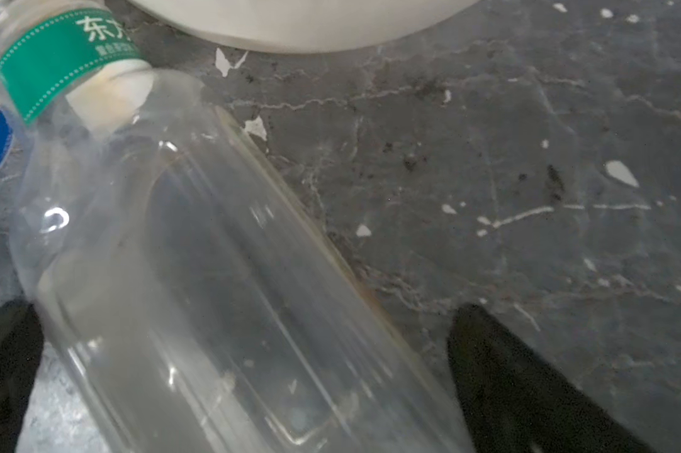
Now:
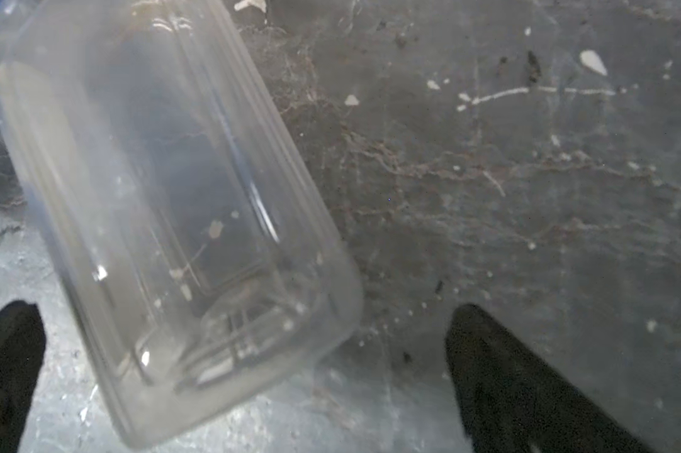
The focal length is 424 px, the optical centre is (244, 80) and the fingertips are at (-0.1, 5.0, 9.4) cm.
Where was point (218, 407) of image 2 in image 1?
out of view
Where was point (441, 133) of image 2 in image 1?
[463, 262]
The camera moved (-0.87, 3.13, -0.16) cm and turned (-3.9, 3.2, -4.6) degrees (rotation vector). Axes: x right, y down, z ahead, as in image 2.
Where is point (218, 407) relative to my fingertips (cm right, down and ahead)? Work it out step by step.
Same point in image 1: out of view, so can't triangulate
Depth ≈ 9.6 cm
Right of the camera ≈ -0.6 cm
Down from the camera ≈ 7.0 cm
Offset = (right, down, depth) - fingertips = (-0.6, 7.0, 9.6) - (-0.1, 5.0, 9.4) = (-0.5, 2.0, 0.2) cm
If I closed now, would that point be between the fingertips? no
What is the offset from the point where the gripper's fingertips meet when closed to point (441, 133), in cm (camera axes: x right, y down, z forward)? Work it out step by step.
Same point in image 1: (463, 262)
Lens distortion: small
Corrected for the turn = (463, 262) rotated by (3.9, -3.2, 4.6) degrees = (415, 240)
Disparity in y = 240 - 133 = 107 px
Pixels from centre = 240 - 80 = 160 px
Depth = (focal length × move down - pixels from centre × move ahead) / disparity = (424 × 3.13 - 160 × (-0.16)) / 107 = (1327.12 - (-25.6)) / 107 = 1352.72 / 107 = 12.6 cm
Right of the camera = (x - centre x) × depth / focal length = (441 - 244) × 12.6 / 424 = 5.9 cm
Down from the camera = (y - centre y) × depth / focal length = (133 - 80) × 12.6 / 424 = 1.6 cm
Offset = (right, down, depth) - fingertips = (5.9, 1.6, 12.6) - (-0.1, 5.0, 9.4) = (6.0, -3.4, 3.2) cm
If I closed now, would that point be between the fingertips? no
